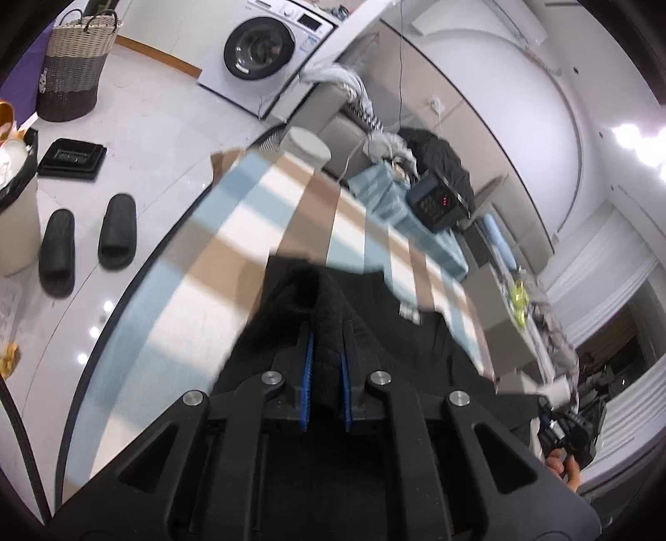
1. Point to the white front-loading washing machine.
(267,46)
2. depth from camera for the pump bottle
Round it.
I don't see any pump bottle in this image.
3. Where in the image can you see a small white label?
(410,312)
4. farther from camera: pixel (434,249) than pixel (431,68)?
no
